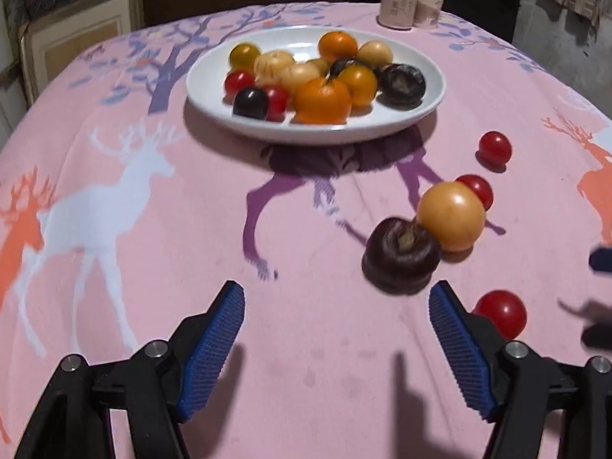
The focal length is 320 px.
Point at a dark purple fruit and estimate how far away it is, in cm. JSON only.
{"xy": [400, 253], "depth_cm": 16.6}
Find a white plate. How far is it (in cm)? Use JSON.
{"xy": [217, 113], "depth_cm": 21.7}
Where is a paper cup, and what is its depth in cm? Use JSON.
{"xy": [427, 5], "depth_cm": 49.9}
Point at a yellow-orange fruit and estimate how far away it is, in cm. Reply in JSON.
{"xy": [450, 216], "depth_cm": 17.8}
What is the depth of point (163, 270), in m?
0.166
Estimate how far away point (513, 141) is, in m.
0.286
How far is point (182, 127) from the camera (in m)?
0.264
